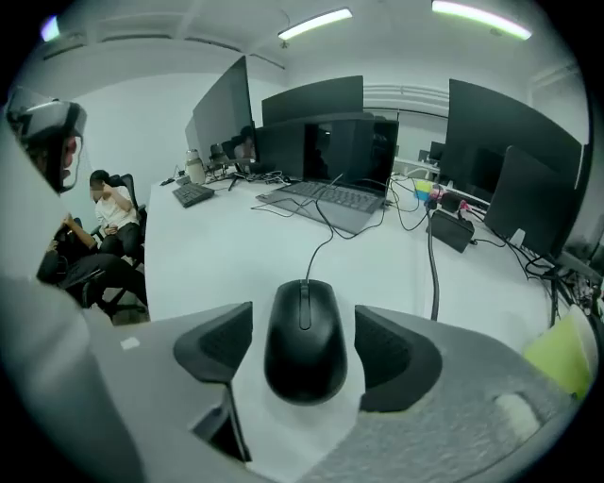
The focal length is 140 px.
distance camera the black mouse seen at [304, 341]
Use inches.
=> ~3.4 in
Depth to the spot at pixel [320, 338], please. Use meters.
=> ~0.089 m
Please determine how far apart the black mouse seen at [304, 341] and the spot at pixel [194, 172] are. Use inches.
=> ~37.2 in
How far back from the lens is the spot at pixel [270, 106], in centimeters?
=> ~64.1 cm
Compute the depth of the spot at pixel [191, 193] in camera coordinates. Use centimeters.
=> ~48.4 cm
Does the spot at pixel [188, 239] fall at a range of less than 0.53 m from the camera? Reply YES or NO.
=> YES
